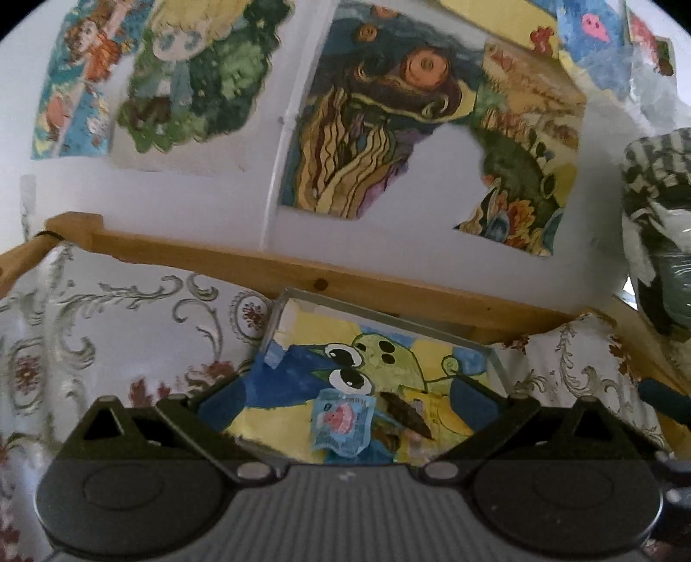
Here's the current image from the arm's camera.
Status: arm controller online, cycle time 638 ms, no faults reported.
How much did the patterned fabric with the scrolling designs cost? I can't tell what the fabric cost from a photo.
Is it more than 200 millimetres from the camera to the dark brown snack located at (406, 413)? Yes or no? Yes
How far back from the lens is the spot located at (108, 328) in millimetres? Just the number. 250
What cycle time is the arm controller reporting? The arm controller reports a cycle time of 638 ms.
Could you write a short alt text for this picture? A robot gripper's view of a tray holding small packets on patterned cloth, with colourful pictures on the wall behind.
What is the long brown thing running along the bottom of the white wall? A wooden beam
